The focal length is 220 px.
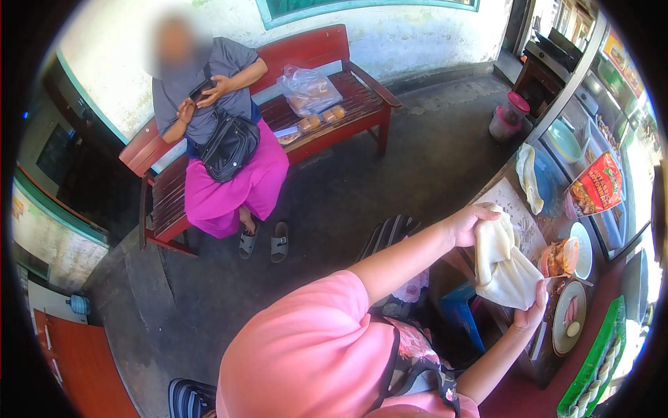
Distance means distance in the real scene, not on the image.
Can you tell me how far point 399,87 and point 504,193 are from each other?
1.446 metres

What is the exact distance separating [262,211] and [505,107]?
1.784 metres

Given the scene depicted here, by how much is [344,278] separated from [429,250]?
160 millimetres

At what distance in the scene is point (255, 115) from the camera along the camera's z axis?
0.849 metres

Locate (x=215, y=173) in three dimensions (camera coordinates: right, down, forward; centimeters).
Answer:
(-49.4, -15.7, 73.4)

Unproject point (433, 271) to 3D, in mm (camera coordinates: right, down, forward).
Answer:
(429, 265, 900)

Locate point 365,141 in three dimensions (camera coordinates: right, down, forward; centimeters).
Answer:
(17.1, -49.3, 139.8)

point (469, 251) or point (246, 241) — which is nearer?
point (469, 251)

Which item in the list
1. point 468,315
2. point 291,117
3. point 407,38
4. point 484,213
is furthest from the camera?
point 407,38

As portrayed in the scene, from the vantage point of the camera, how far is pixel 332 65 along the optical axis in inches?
43.13

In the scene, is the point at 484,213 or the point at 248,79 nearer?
the point at 484,213

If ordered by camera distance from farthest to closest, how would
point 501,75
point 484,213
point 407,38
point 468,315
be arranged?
point 501,75, point 407,38, point 468,315, point 484,213

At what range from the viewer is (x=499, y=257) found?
13.45 inches

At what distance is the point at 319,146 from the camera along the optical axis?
1.008 m

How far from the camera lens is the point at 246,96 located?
2.494 ft

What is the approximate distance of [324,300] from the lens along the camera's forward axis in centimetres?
25.0

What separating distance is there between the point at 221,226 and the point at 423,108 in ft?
5.368

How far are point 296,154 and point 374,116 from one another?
0.440 metres

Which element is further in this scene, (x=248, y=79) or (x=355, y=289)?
(x=248, y=79)

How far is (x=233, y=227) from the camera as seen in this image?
959mm

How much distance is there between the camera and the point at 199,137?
0.696 meters

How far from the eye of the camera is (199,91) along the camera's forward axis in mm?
503

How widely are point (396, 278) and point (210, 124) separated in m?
0.824
